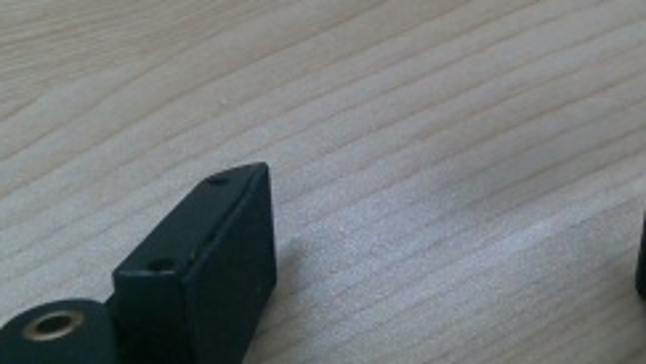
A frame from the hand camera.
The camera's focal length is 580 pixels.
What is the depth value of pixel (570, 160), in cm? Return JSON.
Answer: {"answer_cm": 11.3}
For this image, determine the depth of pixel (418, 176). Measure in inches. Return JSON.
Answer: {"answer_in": 4.5}
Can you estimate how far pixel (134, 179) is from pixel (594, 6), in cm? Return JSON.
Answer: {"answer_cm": 11.1}
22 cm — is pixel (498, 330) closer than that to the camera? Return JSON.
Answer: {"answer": true}
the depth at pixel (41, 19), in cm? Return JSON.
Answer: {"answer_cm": 14.6}
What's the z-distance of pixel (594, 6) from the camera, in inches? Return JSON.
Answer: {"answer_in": 5.2}
